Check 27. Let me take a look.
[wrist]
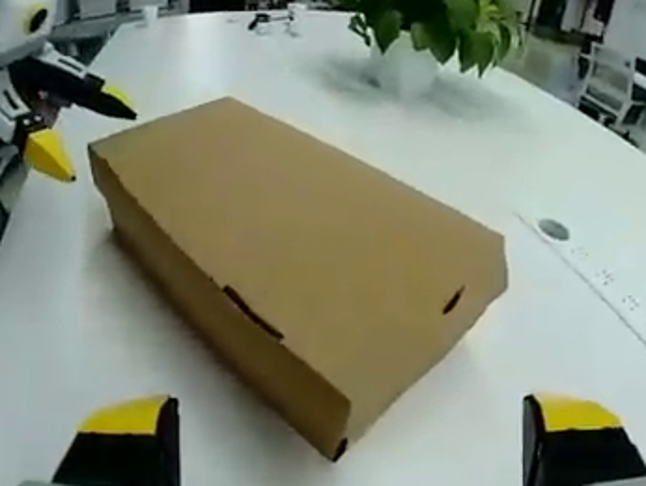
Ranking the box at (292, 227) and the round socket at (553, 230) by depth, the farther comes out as the round socket.
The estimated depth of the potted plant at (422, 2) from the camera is 21.9 in.
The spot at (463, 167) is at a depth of 19.6 in.
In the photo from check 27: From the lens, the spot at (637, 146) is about 86.8 in away.
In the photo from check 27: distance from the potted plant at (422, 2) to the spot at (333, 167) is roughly 18.6 in
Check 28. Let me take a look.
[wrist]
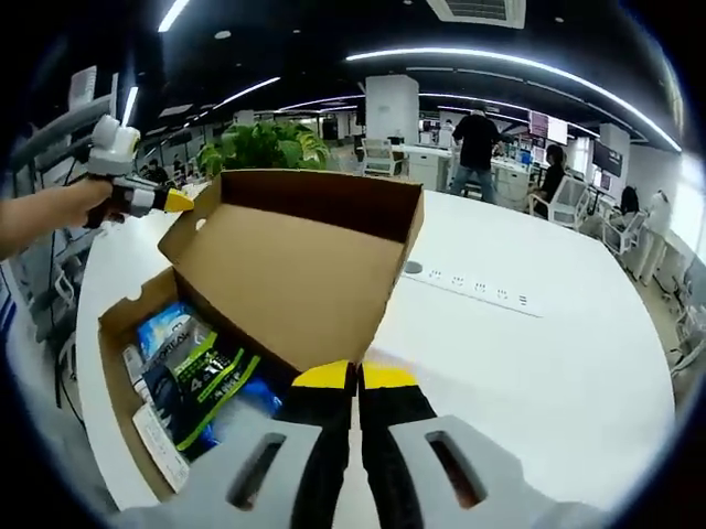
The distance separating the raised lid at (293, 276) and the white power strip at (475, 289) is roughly 11.7 in.
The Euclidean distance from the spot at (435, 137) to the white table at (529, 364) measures 223.6 in.
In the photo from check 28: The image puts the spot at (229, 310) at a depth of 7.6 in.
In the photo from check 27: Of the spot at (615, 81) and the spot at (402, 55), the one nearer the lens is the spot at (402, 55).
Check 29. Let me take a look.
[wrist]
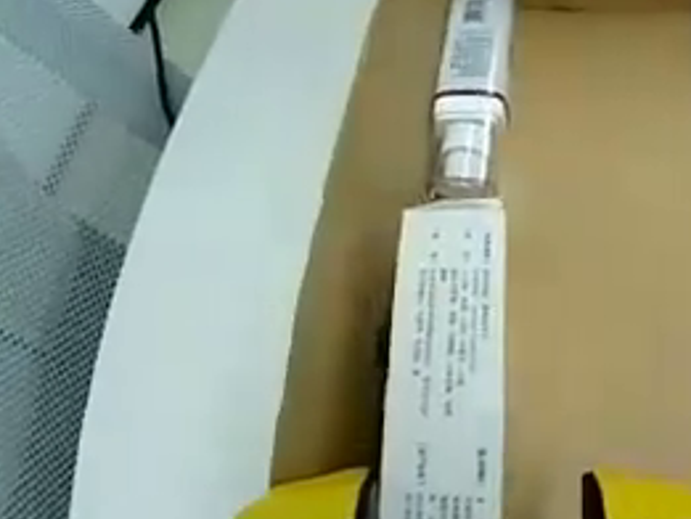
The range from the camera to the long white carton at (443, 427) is 4.5 in.
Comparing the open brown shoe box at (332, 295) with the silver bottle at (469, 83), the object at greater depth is the silver bottle.
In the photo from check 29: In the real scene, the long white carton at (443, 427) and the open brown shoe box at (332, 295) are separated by 1.6 in, point to point.
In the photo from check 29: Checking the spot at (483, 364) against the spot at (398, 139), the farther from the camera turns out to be the spot at (398, 139).
